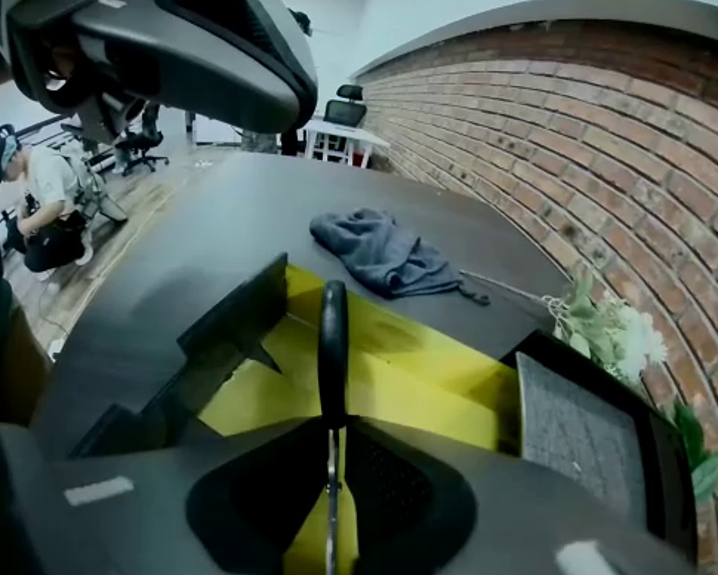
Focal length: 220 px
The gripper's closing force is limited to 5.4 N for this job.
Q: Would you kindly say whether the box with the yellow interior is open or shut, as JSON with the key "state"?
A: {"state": "open"}
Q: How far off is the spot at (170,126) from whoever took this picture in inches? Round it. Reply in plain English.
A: It's about 115 in away.
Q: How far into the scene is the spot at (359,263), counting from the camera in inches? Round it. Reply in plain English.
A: It's 9 in away.
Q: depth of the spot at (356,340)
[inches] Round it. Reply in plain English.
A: Approximately 6 in.
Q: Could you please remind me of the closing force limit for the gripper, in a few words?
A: 5.4 N
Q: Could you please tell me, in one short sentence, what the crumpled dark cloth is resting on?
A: The crumpled dark cloth is resting on the dark table.
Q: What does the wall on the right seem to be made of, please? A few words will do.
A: Reddish-brown bricks
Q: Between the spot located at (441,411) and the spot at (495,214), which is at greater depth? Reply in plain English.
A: The spot at (495,214), I'd say.
